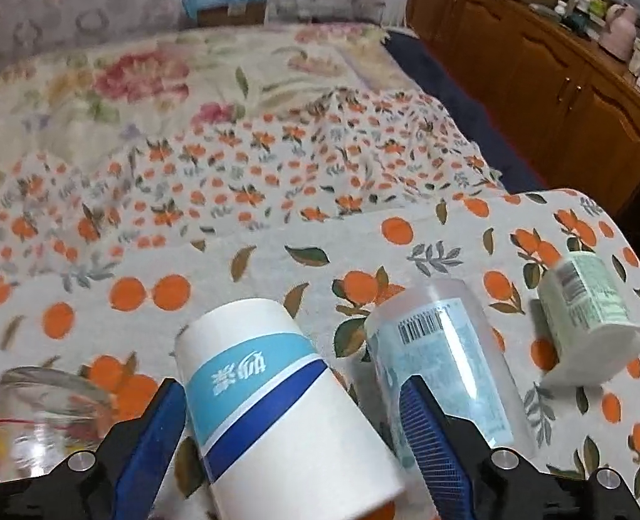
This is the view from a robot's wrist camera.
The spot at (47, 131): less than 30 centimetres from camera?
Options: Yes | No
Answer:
No
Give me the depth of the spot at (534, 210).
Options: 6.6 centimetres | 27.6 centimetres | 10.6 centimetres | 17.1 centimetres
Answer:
27.6 centimetres
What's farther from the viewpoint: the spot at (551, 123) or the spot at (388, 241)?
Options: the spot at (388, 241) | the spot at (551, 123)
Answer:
the spot at (551, 123)
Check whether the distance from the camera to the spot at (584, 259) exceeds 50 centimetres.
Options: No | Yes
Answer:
No
